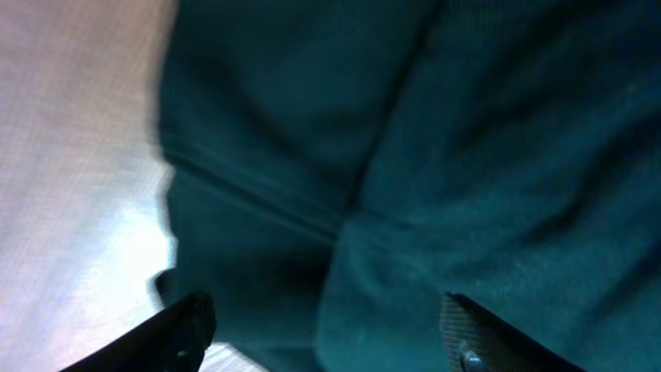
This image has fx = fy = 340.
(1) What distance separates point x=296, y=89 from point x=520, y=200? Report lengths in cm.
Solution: 8.4 centimetres.
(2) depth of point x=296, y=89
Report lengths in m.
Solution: 0.114 metres.
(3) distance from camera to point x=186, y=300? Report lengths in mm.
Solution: 83 millimetres.
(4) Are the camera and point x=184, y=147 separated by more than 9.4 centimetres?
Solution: Yep.
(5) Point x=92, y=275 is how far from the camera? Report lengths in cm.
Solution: 19.5 centimetres.
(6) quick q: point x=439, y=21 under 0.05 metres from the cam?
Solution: Nope.
